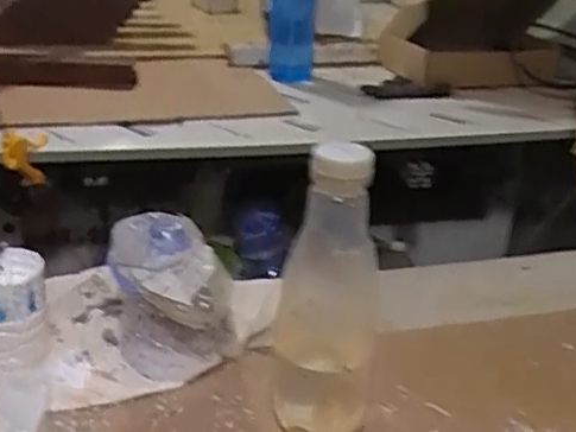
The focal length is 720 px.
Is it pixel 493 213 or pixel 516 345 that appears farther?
pixel 493 213

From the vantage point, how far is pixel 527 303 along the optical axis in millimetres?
742

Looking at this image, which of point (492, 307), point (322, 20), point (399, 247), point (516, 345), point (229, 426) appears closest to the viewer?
point (229, 426)

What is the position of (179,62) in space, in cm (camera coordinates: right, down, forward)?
(-32.5, -46.2, 214.7)

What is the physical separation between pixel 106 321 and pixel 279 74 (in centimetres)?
147.9

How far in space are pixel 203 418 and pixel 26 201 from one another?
3.797 ft

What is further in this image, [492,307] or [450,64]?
[450,64]

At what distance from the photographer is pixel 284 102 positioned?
169.0 cm

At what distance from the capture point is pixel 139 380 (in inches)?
23.68

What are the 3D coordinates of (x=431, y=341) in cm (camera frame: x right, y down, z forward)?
(13.4, 11.7, 67.5)

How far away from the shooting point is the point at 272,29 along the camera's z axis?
6.576ft

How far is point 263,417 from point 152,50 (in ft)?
6.14

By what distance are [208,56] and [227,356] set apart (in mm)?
1509

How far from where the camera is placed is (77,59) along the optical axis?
1903 millimetres

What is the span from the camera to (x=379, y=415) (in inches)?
23.42

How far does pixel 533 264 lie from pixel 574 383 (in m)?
0.24

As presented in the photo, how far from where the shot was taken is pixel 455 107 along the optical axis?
1617 millimetres

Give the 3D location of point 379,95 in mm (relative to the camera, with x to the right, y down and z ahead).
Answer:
(219, -289, 1731)

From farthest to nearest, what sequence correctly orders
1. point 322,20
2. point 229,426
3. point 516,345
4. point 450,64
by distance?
point 322,20 > point 450,64 > point 516,345 > point 229,426

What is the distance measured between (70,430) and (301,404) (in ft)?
0.59

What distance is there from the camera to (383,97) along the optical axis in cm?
170.2

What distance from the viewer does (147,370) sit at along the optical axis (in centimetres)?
61.4

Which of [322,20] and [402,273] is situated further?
[322,20]
